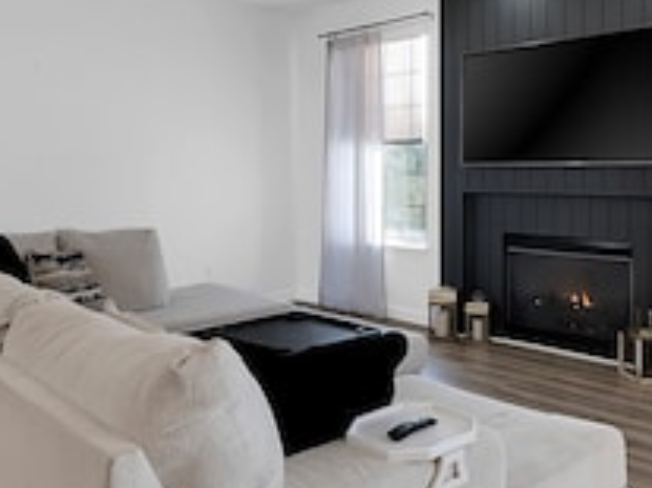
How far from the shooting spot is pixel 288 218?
7.45 metres

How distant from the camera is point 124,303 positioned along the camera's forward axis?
16.0ft

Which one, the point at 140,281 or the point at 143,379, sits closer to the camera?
the point at 143,379

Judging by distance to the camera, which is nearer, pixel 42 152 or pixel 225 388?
pixel 225 388

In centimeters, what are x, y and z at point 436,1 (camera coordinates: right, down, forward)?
(81, -180, 609)

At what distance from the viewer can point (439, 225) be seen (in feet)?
20.5

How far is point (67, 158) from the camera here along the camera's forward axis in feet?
19.5

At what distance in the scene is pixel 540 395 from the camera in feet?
14.7

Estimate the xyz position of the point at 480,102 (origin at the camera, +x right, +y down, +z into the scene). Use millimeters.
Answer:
(1076, -991, 5742)

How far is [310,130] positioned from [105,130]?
1888 mm

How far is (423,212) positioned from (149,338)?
5.05 m

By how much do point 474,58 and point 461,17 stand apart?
0.35m

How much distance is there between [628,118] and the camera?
495 centimetres

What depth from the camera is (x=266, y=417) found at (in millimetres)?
1455

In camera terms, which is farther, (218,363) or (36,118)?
(36,118)

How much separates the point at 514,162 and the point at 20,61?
11.4 feet

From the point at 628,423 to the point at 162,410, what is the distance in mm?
3248

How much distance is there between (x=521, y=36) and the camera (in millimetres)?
5510

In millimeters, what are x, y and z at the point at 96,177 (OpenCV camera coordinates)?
(-1733, -495, 6106)

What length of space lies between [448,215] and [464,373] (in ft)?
5.02

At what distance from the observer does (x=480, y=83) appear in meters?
5.73
